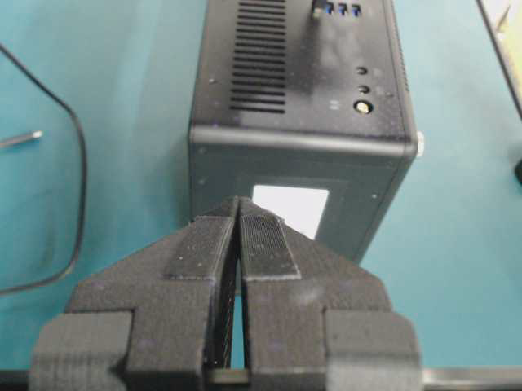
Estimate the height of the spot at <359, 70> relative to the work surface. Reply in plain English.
The spot at <359, 70> is 19.8 cm above the work surface.
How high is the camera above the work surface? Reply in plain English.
The lens's height over the work surface is 39.9 cm.
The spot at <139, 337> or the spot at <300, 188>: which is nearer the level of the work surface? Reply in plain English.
The one that's lower is the spot at <300, 188>.
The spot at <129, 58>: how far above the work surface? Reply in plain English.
Measured up from the work surface, the spot at <129, 58> is at 0.0 cm.
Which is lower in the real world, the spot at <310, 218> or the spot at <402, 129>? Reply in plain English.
The one that's lower is the spot at <310, 218>.
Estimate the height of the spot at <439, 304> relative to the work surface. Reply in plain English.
The spot at <439, 304> is 0.0 cm above the work surface.
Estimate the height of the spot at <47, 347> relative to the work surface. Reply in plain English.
Relative to the work surface, the height of the spot at <47, 347> is 33.3 cm.
